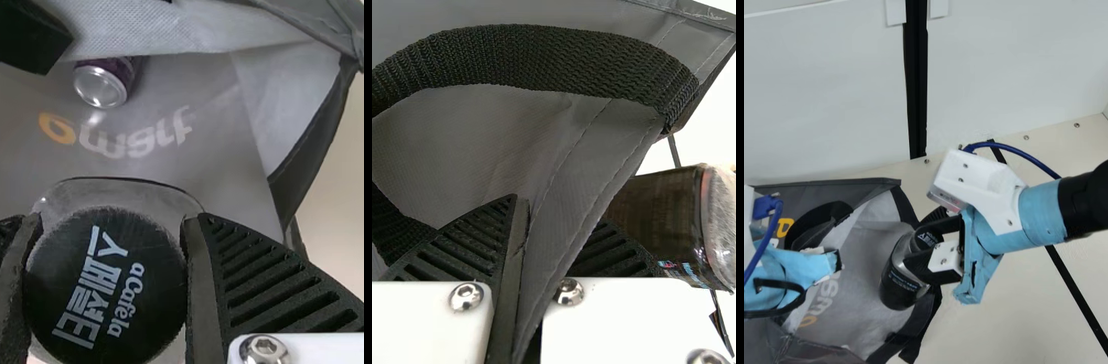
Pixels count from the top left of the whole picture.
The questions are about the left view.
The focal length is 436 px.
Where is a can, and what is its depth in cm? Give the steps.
Position in the image: (100, 84)
Opposite edges: (73, 83), (134, 83)
Size in the image = 134 − 73 = 61 px
True size ≈ 5.7 cm
Depth = focal length × true size ÷ size in the image = 436 × 5.7 ÷ 61 = 40.7 cm
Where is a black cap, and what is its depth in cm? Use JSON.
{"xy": [104, 289], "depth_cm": 9.5}
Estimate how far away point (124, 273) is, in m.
0.095
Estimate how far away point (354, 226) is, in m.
0.386
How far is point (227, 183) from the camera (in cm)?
29.8
